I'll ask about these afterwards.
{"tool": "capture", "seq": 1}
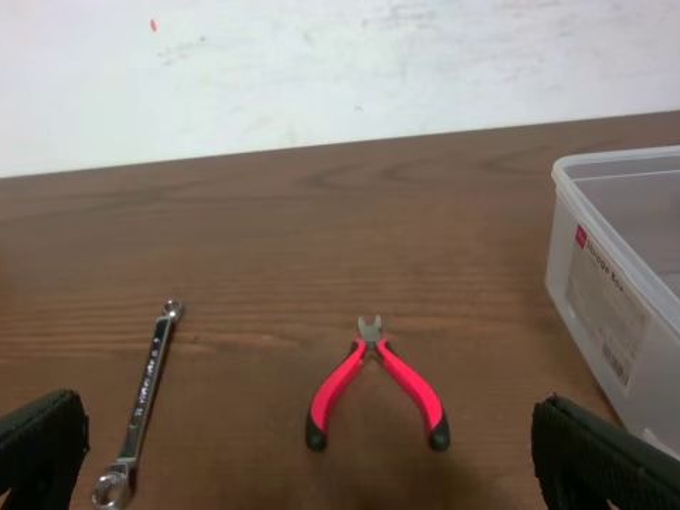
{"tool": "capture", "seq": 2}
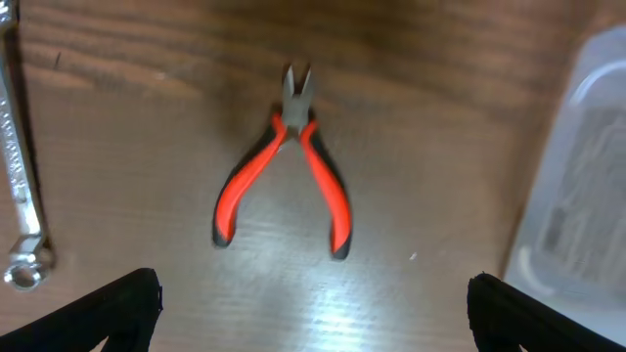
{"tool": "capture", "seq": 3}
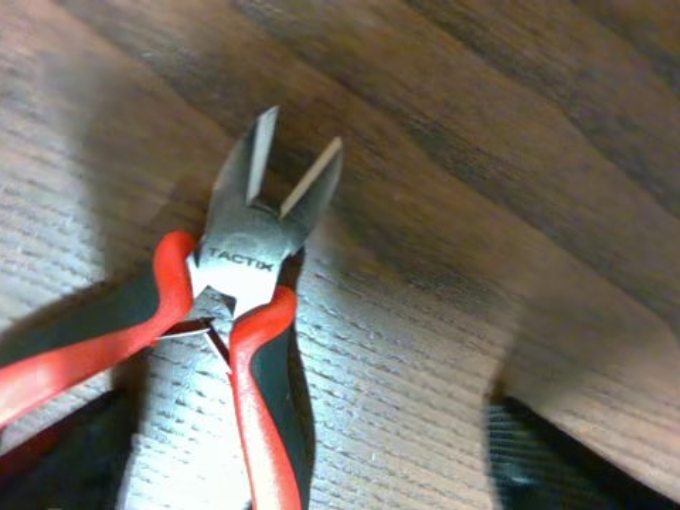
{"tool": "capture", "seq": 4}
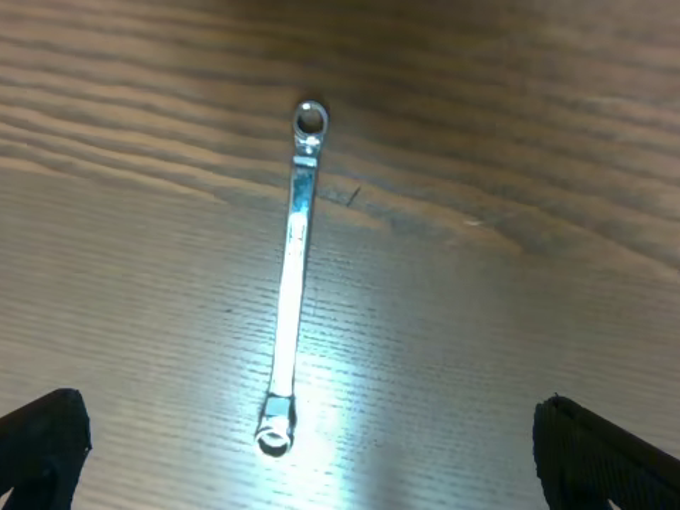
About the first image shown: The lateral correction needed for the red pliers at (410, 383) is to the right.
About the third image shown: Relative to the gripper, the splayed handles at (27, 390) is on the left.
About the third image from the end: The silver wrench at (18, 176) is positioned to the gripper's left.
